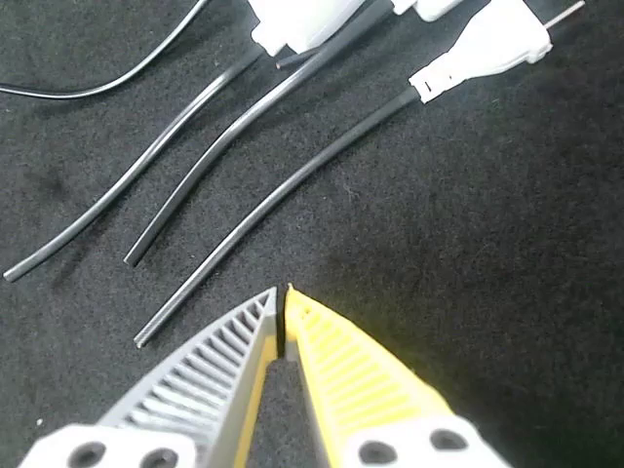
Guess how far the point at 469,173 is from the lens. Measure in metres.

The camera is 0.142 metres from the point at 469,173.

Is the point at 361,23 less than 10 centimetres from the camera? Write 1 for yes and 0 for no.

0

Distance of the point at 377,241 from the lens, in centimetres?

Maybe 14.5 centimetres.

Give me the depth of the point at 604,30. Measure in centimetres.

Roughly 14.0 centimetres.

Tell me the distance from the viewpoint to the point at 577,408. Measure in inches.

The camera is 4.8 inches from the point at 577,408.

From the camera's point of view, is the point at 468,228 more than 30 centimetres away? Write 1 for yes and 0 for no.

0

